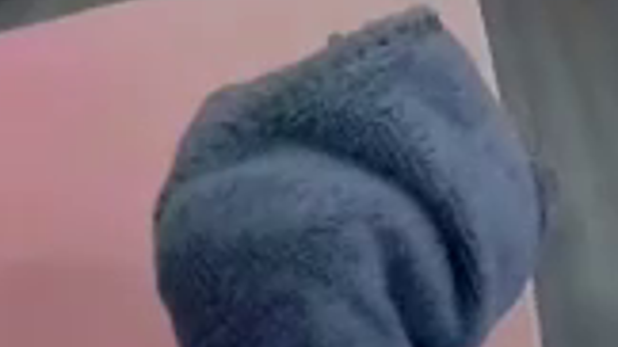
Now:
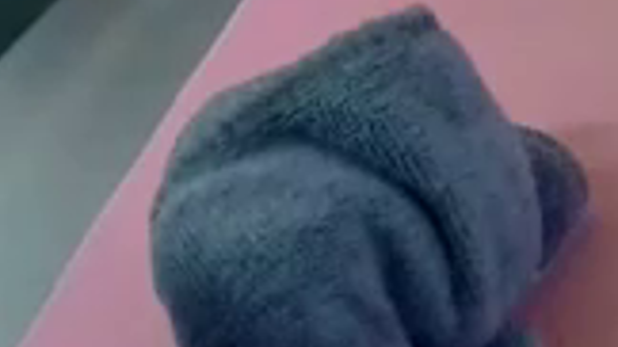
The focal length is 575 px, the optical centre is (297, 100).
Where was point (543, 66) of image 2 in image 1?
[9, 161]
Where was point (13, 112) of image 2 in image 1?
out of view
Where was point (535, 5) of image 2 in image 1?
[29, 125]
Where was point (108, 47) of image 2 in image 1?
out of view
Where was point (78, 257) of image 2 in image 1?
out of view
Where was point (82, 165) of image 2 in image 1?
out of view
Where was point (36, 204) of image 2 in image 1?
out of view
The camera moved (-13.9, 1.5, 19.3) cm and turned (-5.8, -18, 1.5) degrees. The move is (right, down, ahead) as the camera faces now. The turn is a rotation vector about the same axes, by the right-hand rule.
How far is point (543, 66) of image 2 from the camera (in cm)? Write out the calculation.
In image 1: (9, 161)
Lens distortion: too large to triangulate
Estimated depth ~ 17.1 cm
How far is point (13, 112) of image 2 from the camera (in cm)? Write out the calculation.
In image 1: out of view, so can't triangulate
Estimated depth ~ 41.7 cm
